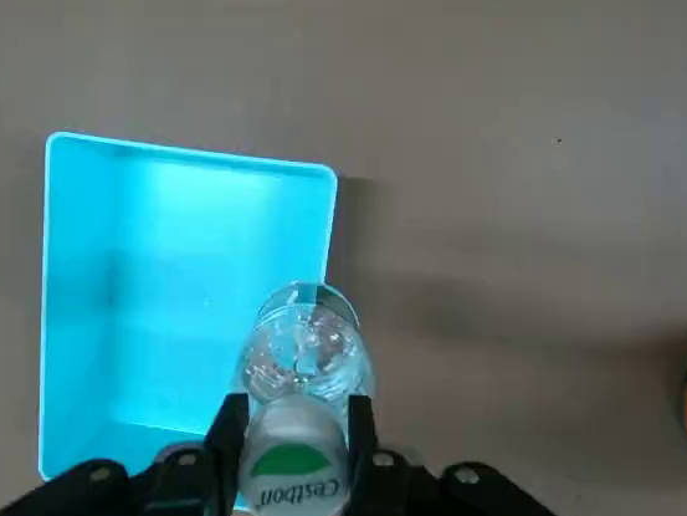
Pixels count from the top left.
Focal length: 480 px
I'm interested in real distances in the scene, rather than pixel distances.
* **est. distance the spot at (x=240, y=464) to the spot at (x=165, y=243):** 40.4cm
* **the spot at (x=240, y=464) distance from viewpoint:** 12.8cm
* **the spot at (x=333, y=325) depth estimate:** 18.4cm
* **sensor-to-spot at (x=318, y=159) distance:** 48.0cm
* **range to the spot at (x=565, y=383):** 52.1cm
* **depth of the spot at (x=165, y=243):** 49.4cm
